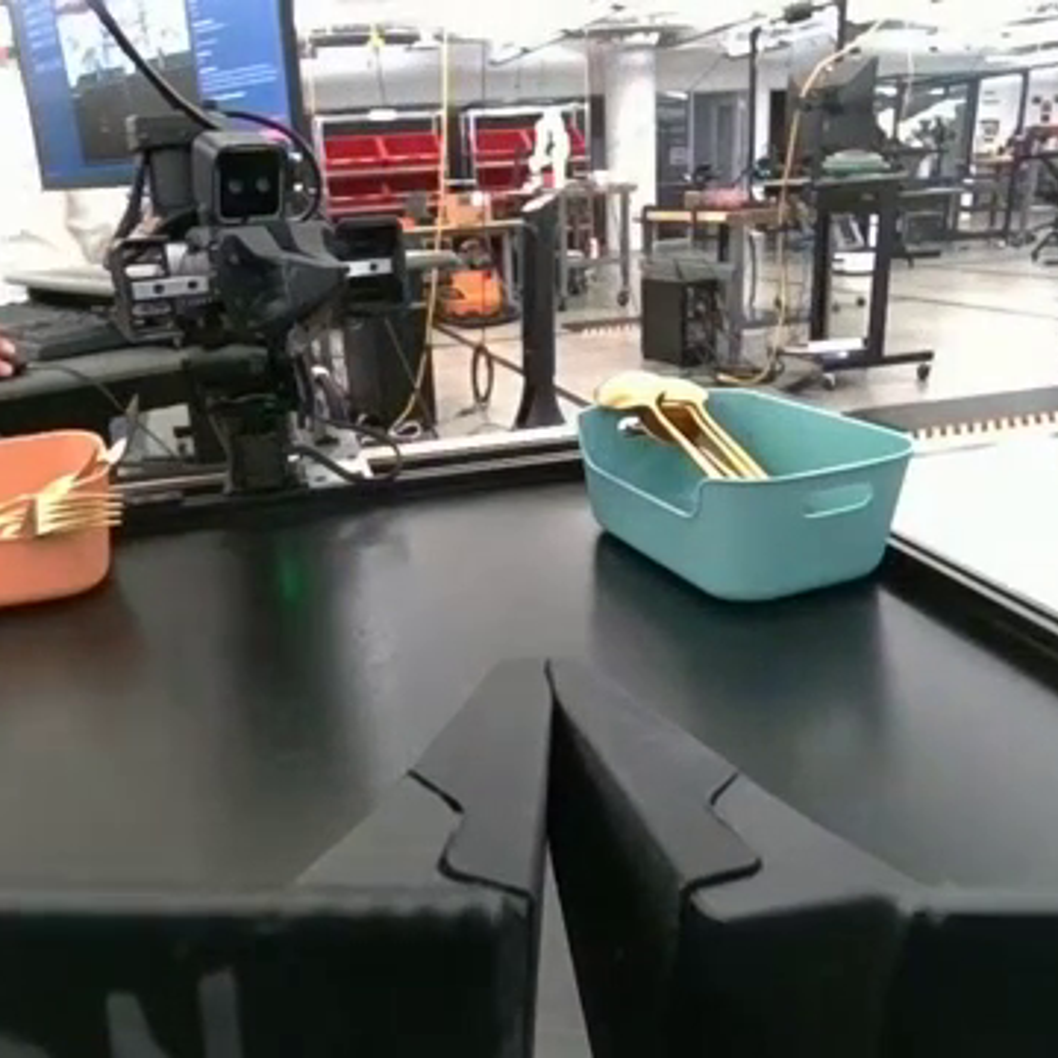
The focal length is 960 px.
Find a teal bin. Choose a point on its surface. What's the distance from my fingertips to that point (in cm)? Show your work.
Where the fingertips would meet: pixel (549, 694), depth ≈ 10.9 cm
Teal bin: pixel (774, 539), depth ≈ 53.2 cm
Forward = object depth - fingertip depth = 53.2 - 10.9 = 42.3 cm
Right of the fingertips ≈ 16.7 cm
Down from the fingertips ≈ -1.4 cm
Straight-line distance = √(forward² + right² + down²) = √(42.3² + 16.7² + (-1.4)²) = 45.5 cm
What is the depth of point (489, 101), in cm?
405.7
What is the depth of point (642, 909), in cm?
6.9
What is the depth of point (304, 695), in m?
0.453
